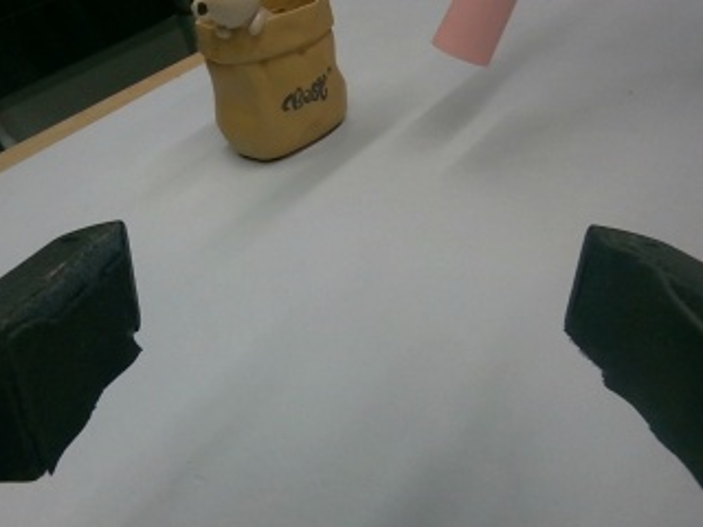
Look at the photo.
The depth of point column 405, row 38 is 40.7 centimeters.
Ranking point column 497, row 385 and the cup at column 273, row 77 by depth, the farther comes out as the cup at column 273, row 77.
The distance between the lens and the brush at column 475, row 27 is 22.8 centimeters.
The camera sees point column 596, row 38 at a depth of 34.9 centimeters.
In terms of distance to the camera, between point column 646, row 34 and point column 695, row 130 the larger belongs to point column 646, row 34.
Measured from the camera, point column 321, row 247 is 22.7 centimeters away.
Taking depth into account, the cup at column 273, row 77 and the brush at column 475, row 27 are 10.6 centimeters apart.
